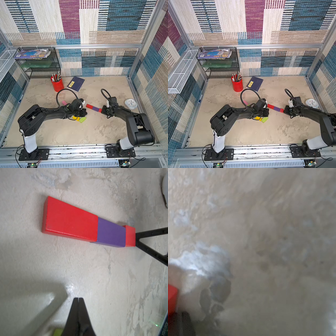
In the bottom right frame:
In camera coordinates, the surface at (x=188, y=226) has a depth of 0.09 m.
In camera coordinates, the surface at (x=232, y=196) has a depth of 0.08 m.
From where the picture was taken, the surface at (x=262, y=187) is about 0.08 m away.
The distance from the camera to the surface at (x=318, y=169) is 0.08 m.
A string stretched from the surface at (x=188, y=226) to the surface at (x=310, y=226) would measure 0.05 m.
